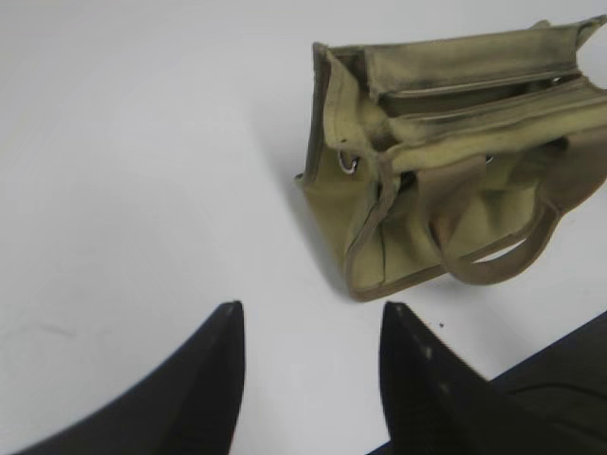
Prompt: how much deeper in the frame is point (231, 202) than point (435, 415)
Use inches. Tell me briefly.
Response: 15.9 inches, approximately.

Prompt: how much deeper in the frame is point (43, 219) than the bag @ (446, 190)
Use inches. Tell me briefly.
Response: 6.0 inches, approximately.

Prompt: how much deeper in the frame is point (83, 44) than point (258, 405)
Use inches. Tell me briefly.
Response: 7.1 inches, approximately.

